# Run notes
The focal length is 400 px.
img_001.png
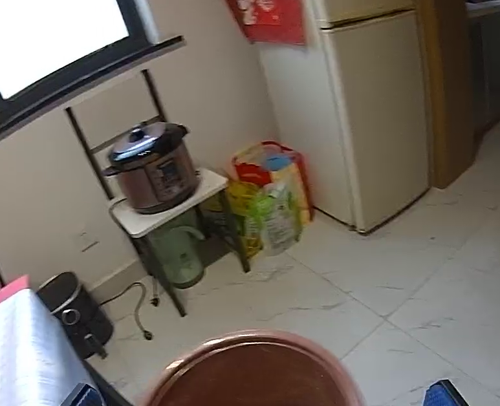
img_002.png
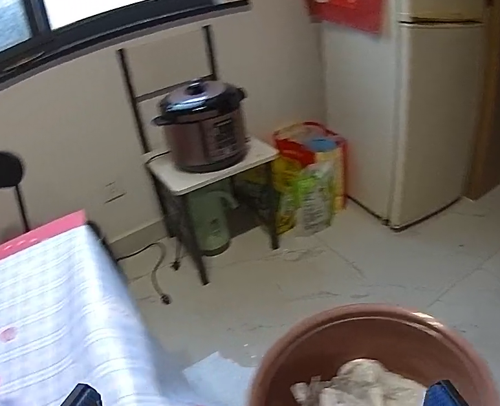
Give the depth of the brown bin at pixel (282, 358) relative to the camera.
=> 0.40 meters
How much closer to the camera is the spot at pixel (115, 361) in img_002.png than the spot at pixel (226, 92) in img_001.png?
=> 1.40 meters
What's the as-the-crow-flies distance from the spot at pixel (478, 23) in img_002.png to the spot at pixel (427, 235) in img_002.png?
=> 0.92 meters
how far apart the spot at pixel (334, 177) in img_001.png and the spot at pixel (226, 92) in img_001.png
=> 0.61 meters
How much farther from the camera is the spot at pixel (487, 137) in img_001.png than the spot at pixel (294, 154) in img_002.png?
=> 0.40 meters
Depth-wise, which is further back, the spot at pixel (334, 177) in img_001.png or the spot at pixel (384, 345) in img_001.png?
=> The spot at pixel (334, 177) in img_001.png
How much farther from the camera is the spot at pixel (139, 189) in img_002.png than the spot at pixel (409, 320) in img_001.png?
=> 0.41 meters
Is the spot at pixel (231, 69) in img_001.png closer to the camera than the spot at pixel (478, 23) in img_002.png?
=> Nope
